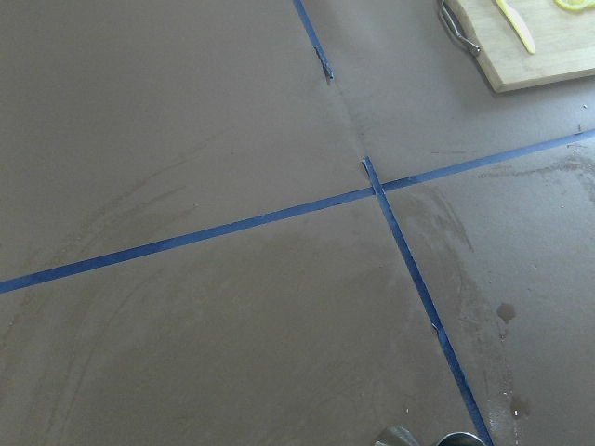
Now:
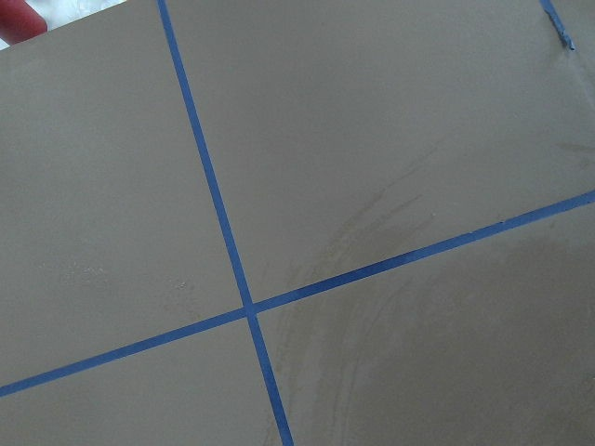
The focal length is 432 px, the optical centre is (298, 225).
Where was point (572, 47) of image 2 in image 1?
[331, 76]
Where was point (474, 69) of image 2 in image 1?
[248, 82]
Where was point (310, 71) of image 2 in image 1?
[89, 61]
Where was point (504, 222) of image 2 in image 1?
[262, 216]
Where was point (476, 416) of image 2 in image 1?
[216, 411]
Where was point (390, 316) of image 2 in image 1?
[135, 304]
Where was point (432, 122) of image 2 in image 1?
[205, 121]
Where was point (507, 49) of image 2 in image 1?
[278, 71]
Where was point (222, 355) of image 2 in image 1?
out of view
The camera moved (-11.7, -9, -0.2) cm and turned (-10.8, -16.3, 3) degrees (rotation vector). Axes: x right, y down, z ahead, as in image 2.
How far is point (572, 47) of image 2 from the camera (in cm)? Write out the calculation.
In image 1: (331, 76)
Lens distortion: small
With the camera's turn undone = (331, 76) rotated by (10.8, 16.3, -3) degrees = (459, -43)
Parallax in x = 459 − 572 = -113 px
Pixels from centre = 459 − 298 = 161 px
Depth = (focal length × move right − pixels from centre × move ahead) / parallax = (432 × (-11.7) − 161 × (-0.2)) / (-113) = (-5054.4 − (-32.2)) / (-113) = -5022.2 / (-113) = 44.4 cm
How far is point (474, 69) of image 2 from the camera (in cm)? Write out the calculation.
In image 1: (248, 82)
Lens distortion: small
With the camera's turn undone = (248, 82) rotated by (10.8, 16.3, -3) degrees = (363, -17)
Parallax in x = 363 − 474 = -111 px
Pixels from centre = 363 − 298 = 65 px
Depth = (focal length × move right − pixels from centre × move ahead) / parallax = (432 × (-11.7) − 65 × (-0.2)) / (-111) = (-5054.4 − (-13)) / (-111) = -5041.4 / (-111) = 45.4 cm
